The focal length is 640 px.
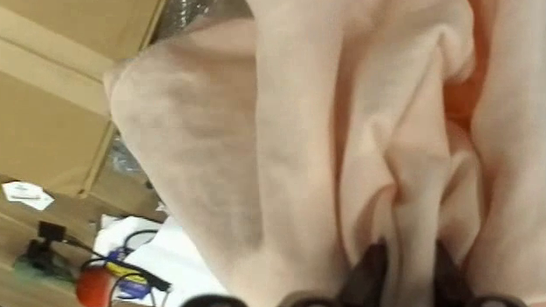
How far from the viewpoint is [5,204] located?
3.701 feet

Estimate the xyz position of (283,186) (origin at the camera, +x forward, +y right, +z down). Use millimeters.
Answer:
(159, 3, 8)

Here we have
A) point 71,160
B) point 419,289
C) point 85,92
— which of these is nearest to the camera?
point 419,289

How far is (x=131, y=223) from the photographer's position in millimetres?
1119

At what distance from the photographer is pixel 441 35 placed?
0.544 ft

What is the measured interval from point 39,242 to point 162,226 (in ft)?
0.869

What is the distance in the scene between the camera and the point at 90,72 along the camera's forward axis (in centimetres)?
53.6

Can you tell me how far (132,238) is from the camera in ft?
3.758

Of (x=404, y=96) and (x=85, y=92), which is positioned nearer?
(x=404, y=96)

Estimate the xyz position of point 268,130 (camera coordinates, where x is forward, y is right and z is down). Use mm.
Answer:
(164, -1, -6)

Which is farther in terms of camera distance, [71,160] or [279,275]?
[71,160]

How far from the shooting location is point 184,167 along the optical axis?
0.577ft

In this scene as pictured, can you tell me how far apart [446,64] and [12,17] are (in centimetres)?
42.3

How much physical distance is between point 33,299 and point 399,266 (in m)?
1.343

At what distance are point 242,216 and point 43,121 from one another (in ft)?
1.523

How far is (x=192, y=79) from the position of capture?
0.181 metres

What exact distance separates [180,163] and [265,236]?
33mm

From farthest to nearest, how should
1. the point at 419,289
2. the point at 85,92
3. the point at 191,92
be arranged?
the point at 85,92 > the point at 191,92 > the point at 419,289

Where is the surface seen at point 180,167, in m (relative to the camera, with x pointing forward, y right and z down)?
(0.176, -0.026, 0.004)

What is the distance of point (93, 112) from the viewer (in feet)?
1.870

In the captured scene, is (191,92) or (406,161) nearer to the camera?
(406,161)

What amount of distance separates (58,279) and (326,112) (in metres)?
1.169

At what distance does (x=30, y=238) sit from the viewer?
3.910ft
